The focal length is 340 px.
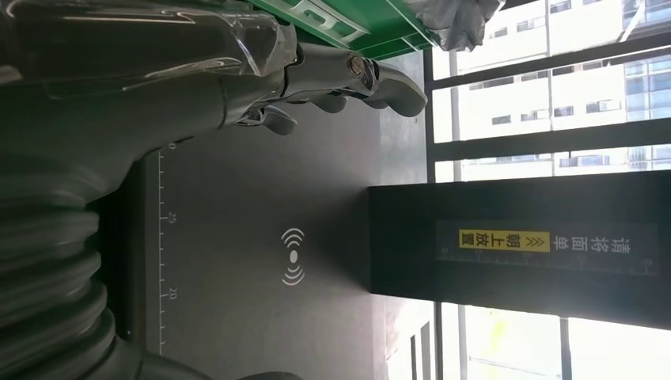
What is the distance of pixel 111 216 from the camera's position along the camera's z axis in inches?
7.92
